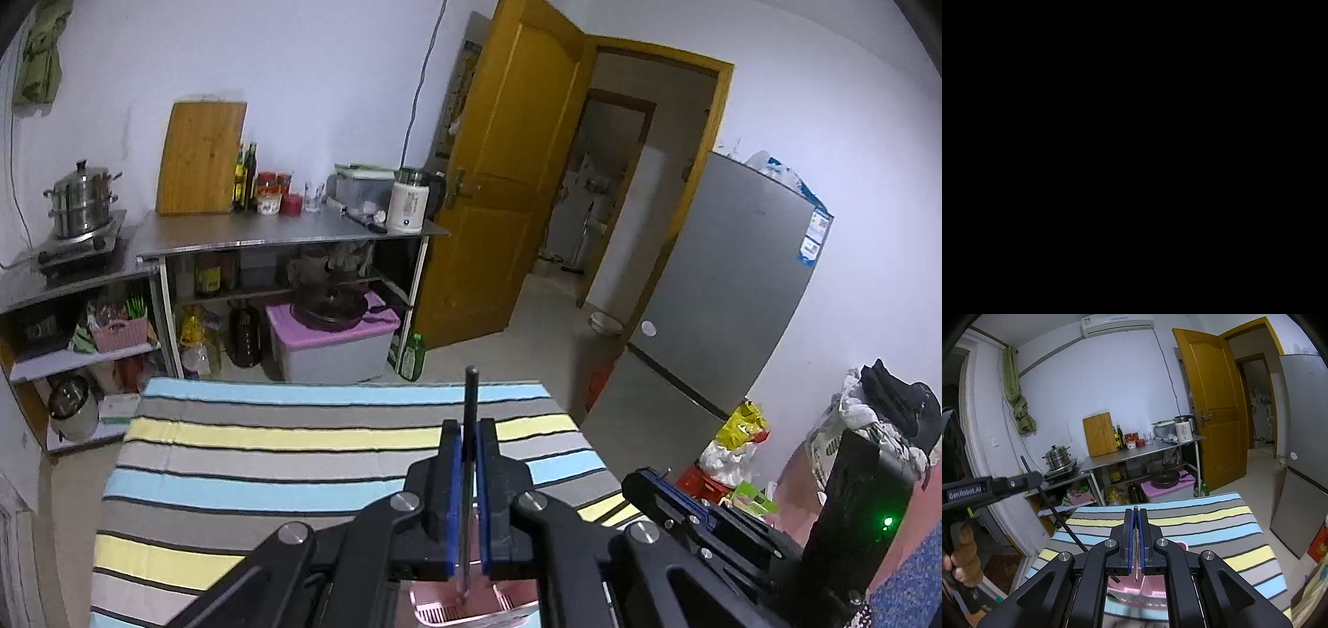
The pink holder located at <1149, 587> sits 0.24 m from the camera.
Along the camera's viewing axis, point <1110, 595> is 0.27 m out.
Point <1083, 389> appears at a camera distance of 1.36 m.
